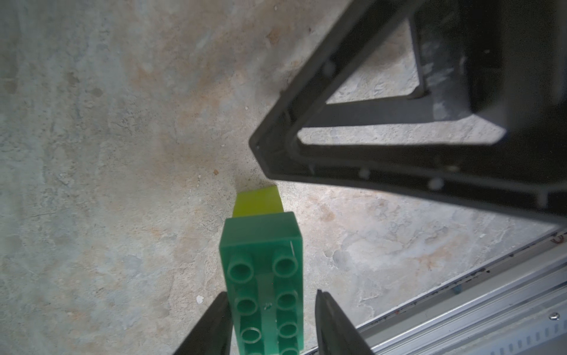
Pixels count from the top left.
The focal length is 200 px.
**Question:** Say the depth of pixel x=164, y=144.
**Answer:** 12.7 cm

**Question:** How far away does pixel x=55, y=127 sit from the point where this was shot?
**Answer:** 11.7 cm

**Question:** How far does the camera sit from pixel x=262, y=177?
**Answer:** 14.3 cm

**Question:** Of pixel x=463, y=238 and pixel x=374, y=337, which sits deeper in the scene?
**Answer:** Pixel x=374, y=337

